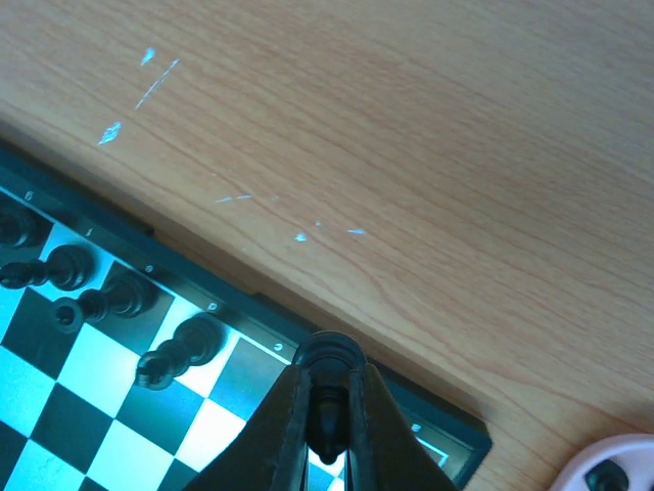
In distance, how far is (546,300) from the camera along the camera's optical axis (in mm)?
163

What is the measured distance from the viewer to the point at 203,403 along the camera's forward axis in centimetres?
16.7

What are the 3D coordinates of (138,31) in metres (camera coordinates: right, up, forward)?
(-0.084, 0.095, 0.177)

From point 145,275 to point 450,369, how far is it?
135mm

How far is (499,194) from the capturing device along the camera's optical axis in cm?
16.3

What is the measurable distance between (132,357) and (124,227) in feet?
0.18

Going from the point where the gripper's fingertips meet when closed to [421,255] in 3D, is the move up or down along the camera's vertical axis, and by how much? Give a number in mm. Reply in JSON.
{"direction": "up", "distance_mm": 29}

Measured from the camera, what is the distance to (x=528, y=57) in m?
0.16

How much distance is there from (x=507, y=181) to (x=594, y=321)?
6.7 centimetres

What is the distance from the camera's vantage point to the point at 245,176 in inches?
6.91

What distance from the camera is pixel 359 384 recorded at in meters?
0.08

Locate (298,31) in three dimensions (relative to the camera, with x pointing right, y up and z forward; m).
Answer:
(-0.012, 0.090, 0.168)

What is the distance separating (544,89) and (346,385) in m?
0.14

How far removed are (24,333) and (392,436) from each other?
0.18 meters

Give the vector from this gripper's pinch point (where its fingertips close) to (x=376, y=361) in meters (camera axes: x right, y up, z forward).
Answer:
(0.020, -0.016, 0.076)

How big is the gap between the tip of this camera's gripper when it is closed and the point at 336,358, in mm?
7

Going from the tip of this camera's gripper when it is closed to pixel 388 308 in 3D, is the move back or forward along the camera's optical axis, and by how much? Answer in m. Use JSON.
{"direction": "forward", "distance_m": 0.076}

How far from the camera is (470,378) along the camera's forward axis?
16.9 centimetres

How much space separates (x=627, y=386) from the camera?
0.530 feet

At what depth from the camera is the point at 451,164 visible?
0.16m

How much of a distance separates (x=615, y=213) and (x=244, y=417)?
0.17 metres

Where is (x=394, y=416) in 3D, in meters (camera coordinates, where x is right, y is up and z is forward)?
(0.011, -0.029, 0.068)
